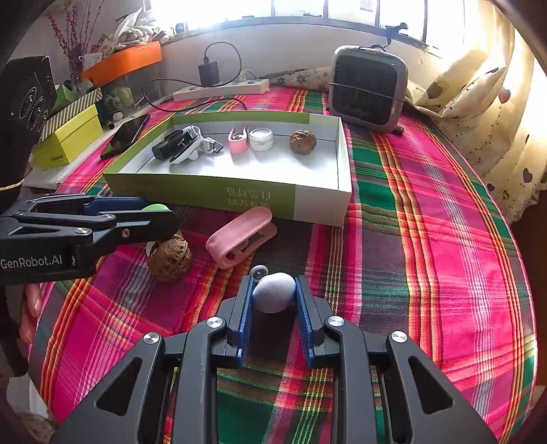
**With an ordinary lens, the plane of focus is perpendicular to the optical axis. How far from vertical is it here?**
49 degrees

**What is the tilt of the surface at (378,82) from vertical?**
4 degrees

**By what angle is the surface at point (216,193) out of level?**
90 degrees

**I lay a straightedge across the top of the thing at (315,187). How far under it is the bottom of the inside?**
4 centimetres

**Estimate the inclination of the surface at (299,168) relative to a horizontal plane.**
2 degrees

